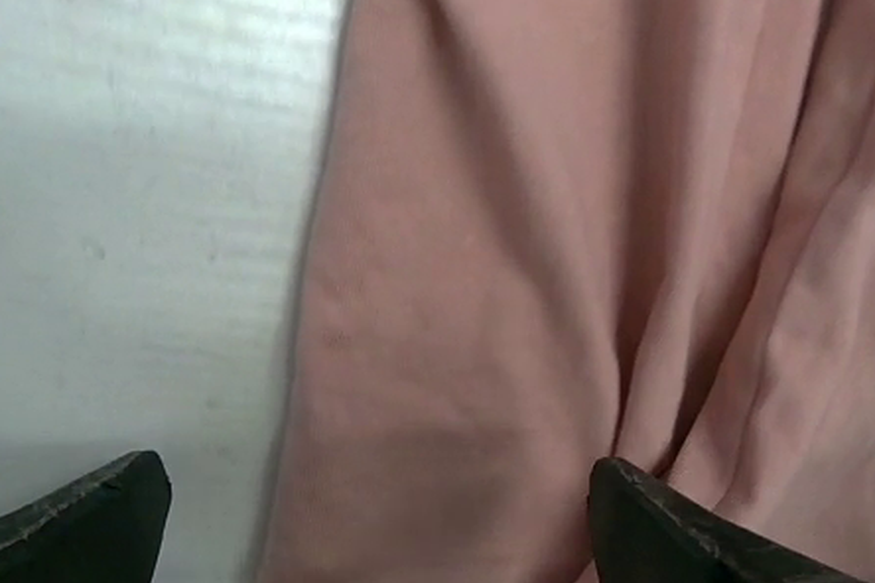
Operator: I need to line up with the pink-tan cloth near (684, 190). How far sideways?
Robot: 6.4 centimetres to the right
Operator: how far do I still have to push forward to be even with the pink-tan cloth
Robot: 5.2 centimetres
